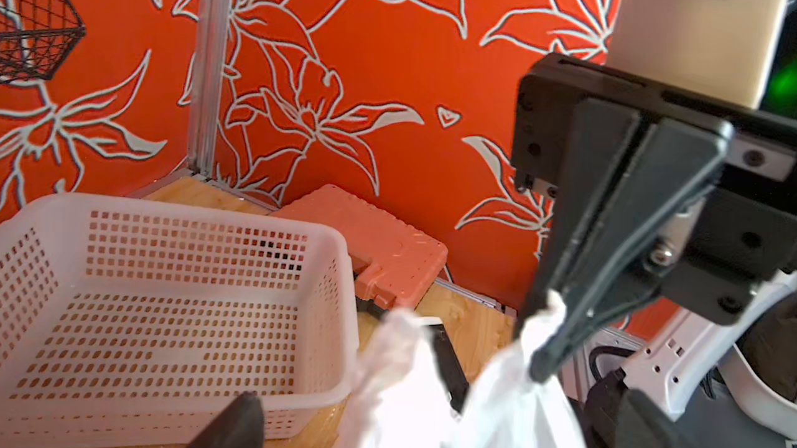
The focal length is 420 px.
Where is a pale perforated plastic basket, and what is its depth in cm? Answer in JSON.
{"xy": [116, 313], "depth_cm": 49.4}
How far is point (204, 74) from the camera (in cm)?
77.2
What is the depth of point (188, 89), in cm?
76.2
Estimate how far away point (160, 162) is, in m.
0.76
